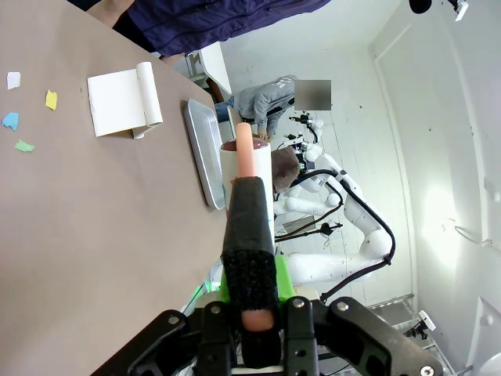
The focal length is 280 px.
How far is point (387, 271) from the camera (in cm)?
392.3
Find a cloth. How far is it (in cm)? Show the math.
Position in the image: (284, 160)
Edge pixels: (284, 148), (287, 189)
Apparent size = sqrt((287 - 284)^2 + (189 - 148)^2) = 41 px
Physical size: about 13.6 cm
Depth = focal length * physical size / apparent size = 280 * 13.6 / 41 = 92.9 cm
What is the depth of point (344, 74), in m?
3.627
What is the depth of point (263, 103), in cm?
232.5
